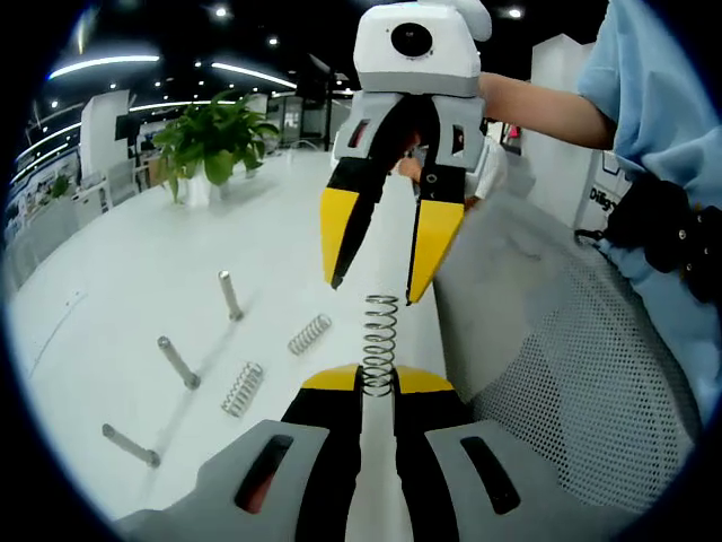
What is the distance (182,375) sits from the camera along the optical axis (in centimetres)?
13.7

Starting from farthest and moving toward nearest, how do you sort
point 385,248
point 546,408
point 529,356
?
point 385,248 > point 529,356 > point 546,408

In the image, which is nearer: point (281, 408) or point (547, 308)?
point (281, 408)

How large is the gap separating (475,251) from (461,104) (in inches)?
7.81

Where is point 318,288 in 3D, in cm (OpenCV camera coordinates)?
(-6.4, 2.9, 29.2)

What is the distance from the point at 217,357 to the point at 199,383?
0.034 meters

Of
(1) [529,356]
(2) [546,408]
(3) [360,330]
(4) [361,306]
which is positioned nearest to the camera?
(2) [546,408]

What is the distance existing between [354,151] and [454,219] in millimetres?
65

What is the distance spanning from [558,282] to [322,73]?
216.6 centimetres

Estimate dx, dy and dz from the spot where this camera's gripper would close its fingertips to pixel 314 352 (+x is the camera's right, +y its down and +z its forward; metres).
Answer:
(-0.056, 0.024, 0.094)

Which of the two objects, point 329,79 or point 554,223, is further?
point 329,79

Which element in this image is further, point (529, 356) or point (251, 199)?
point (251, 199)

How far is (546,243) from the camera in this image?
19.2cm

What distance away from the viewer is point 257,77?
12.183 ft

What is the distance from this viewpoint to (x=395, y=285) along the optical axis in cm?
31.4

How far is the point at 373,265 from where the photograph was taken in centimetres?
34.8

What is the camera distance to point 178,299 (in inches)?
9.17

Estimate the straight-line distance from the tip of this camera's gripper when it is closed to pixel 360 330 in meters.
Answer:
0.126

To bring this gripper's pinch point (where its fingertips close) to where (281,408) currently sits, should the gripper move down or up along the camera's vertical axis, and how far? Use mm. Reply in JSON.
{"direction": "down", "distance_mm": 56}

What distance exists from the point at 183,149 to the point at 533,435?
0.761 metres

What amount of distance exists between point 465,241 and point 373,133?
227 millimetres

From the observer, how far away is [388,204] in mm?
610

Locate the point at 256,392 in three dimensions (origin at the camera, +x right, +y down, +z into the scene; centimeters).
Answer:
(-9.5, 10.7, 16.3)

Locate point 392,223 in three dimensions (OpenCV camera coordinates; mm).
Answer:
(47, -89, 501)

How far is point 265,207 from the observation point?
20.50 inches

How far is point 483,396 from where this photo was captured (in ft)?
0.601

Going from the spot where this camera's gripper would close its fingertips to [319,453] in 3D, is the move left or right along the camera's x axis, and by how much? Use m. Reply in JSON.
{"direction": "left", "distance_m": 0.017}
